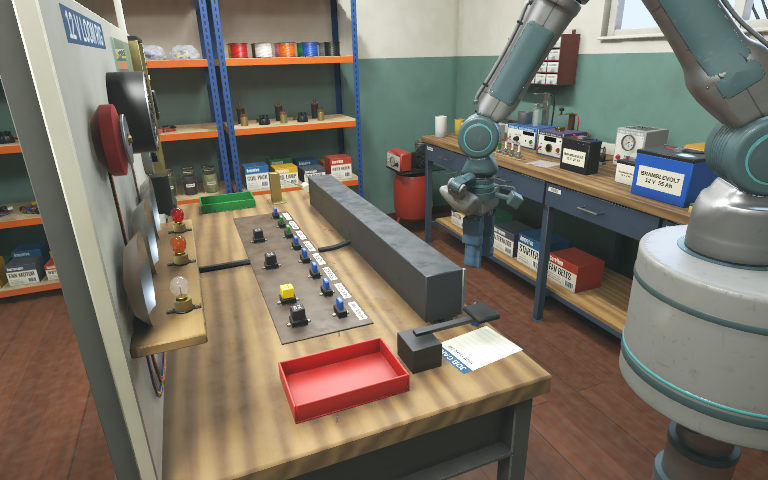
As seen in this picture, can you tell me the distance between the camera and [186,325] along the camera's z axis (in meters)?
0.639

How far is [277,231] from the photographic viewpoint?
160.9 centimetres

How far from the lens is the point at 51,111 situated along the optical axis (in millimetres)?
465

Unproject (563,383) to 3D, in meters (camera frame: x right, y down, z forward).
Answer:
(0.790, 0.632, 2.117)

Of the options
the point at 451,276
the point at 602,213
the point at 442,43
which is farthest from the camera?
the point at 442,43

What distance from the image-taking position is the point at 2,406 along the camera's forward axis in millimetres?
2060

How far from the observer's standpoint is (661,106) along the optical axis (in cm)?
238.4

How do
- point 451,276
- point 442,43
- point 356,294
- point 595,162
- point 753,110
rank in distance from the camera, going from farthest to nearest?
point 442,43
point 595,162
point 356,294
point 451,276
point 753,110

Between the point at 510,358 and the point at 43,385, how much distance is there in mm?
2239

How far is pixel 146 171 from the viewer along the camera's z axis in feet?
3.865

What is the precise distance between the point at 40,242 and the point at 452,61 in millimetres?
3327

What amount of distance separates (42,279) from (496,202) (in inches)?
124.94

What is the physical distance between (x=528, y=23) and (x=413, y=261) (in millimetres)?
522

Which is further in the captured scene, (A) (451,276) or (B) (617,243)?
(B) (617,243)

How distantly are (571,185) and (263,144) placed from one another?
233.9 centimetres

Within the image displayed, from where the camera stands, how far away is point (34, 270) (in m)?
2.955

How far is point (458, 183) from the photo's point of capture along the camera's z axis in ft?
2.702

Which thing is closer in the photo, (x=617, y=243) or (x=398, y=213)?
(x=617, y=243)

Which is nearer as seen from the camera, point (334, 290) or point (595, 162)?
point (334, 290)

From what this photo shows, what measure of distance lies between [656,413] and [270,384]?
5.698 feet

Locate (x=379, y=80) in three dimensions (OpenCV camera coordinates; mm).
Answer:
(-36, -1268, 3825)

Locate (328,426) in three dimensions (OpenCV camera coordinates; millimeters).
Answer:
(-87, 294, 758)

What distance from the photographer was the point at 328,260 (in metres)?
1.379
